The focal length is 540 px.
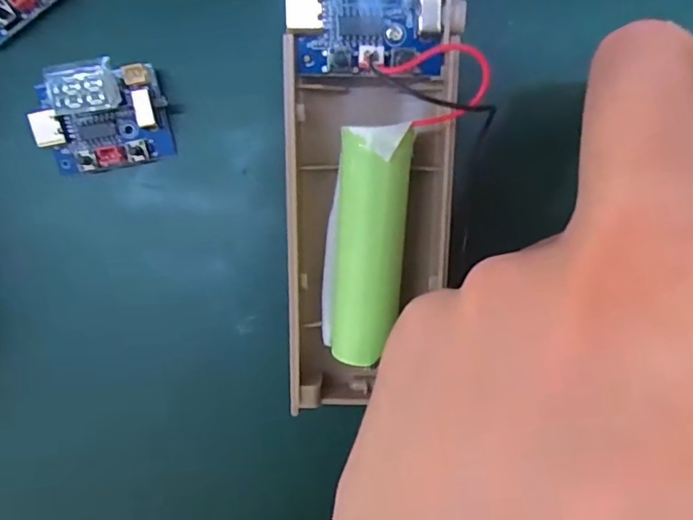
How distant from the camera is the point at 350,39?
4.22 inches

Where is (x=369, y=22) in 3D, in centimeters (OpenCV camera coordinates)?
(0.5, -4.7, 10.6)

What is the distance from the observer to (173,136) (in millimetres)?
133

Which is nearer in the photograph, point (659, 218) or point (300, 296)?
point (659, 218)

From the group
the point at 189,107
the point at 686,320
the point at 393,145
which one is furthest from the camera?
the point at 189,107

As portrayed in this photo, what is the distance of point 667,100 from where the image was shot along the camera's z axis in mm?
85

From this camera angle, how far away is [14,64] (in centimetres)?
13.3

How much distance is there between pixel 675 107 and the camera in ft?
0.279

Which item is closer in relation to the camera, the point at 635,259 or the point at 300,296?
the point at 635,259

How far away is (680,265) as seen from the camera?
0.072 metres

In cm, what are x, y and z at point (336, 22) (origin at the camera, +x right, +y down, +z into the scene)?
(-0.2, -4.6, 10.6)

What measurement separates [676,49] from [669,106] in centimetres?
1.4

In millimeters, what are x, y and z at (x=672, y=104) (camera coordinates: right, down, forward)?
(51, -25, 85)

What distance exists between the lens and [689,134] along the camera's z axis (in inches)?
3.29

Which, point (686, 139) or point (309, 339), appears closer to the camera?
point (686, 139)

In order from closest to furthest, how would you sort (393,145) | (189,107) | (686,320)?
(686,320) < (393,145) < (189,107)

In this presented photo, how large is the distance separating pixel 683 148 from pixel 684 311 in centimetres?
2.8

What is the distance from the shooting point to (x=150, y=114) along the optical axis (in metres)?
0.126

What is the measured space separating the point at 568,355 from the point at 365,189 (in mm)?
52

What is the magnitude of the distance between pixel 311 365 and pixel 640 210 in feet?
0.246

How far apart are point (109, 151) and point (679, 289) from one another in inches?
4.67

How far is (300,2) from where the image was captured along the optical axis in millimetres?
104
